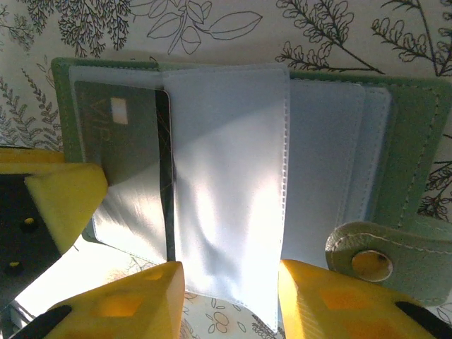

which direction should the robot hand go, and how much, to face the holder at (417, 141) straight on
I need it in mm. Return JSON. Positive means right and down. {"right_mm": 54, "down_mm": -45}
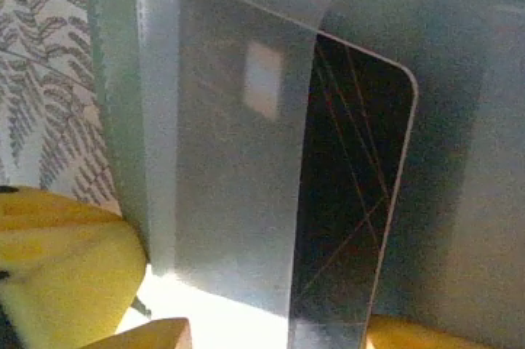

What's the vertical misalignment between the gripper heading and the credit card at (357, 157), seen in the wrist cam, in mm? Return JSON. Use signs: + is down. {"down_mm": -31}
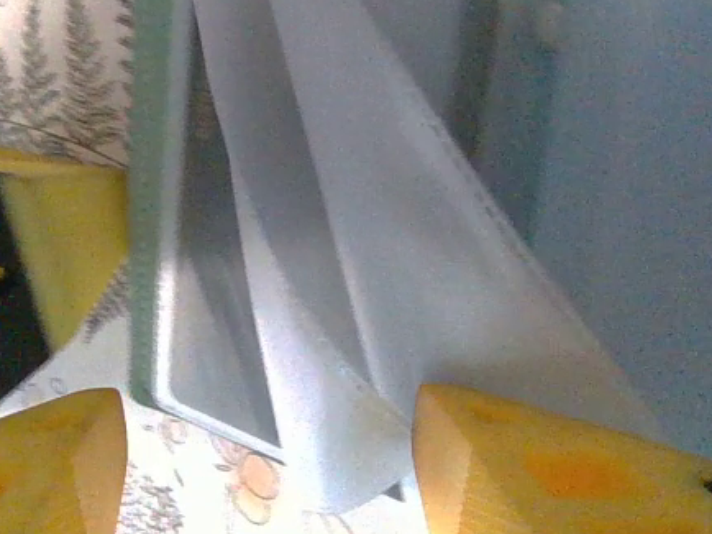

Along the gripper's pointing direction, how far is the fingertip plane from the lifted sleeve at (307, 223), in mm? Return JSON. {"value_mm": 25}
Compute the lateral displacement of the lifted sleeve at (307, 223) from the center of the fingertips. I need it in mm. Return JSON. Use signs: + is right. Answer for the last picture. {"right_mm": 7}
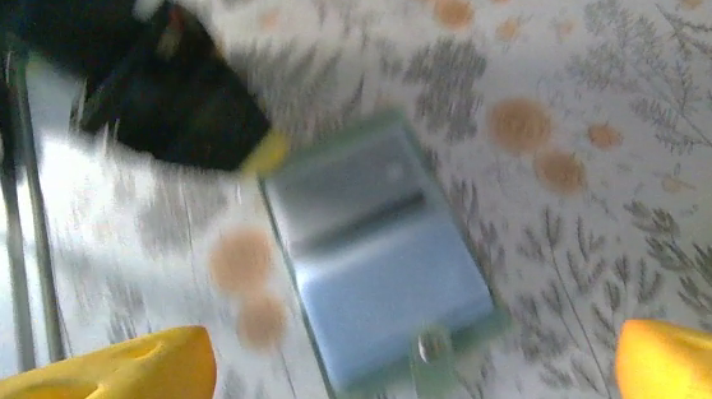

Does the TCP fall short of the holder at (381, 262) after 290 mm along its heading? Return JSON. {"value": false}
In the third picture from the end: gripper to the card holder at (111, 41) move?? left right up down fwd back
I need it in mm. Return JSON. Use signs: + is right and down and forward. {"right_mm": -36, "down_mm": -35, "forward_mm": 56}
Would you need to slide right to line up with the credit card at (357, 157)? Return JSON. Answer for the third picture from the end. {"value": true}
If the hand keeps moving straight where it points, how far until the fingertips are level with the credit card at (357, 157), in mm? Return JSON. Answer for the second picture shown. {"value_mm": 8}
